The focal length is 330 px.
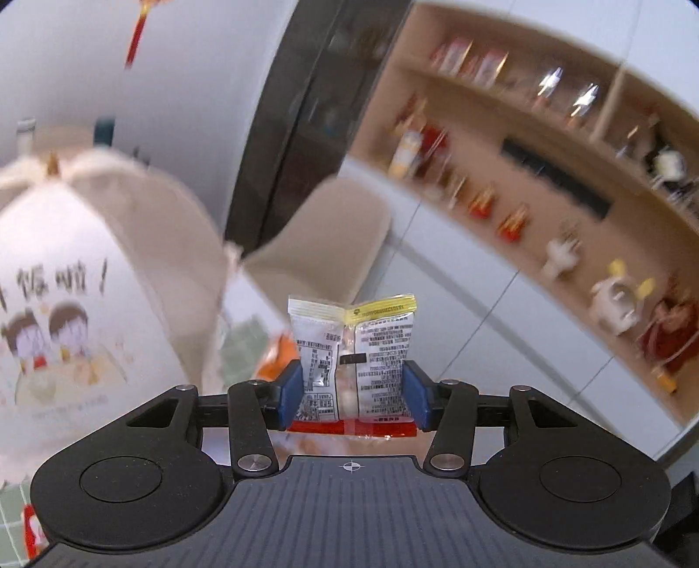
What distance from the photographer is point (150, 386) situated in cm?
34.3

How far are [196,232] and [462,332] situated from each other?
0.900m

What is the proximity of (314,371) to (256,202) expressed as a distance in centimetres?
183.5

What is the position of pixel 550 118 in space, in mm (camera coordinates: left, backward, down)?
(-611, -760, -525)

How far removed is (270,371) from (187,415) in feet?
1.242

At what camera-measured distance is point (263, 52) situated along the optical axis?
1.474 m

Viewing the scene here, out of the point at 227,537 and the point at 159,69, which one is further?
the point at 159,69

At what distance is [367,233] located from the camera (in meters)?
1.186

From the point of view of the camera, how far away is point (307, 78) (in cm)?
137.4

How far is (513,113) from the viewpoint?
983mm

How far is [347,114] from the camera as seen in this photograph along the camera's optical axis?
127.4cm

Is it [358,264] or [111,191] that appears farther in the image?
[358,264]

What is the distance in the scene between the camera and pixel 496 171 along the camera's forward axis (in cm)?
115.2

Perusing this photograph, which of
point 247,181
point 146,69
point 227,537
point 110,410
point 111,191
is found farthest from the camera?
point 247,181

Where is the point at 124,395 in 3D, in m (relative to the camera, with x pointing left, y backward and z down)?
(0.280, -0.317, 0.131)

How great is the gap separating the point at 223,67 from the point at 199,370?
1728 millimetres

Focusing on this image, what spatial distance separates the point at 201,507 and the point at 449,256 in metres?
1.102

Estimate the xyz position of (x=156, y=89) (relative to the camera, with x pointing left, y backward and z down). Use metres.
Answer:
(1.012, -1.234, -1.041)

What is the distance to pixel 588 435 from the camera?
5.7cm

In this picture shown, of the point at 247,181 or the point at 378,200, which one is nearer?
the point at 378,200

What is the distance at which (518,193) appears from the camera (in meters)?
1.114

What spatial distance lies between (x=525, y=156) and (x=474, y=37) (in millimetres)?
589

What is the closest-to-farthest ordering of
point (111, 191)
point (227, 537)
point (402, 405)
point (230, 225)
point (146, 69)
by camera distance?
point (227, 537), point (402, 405), point (111, 191), point (146, 69), point (230, 225)
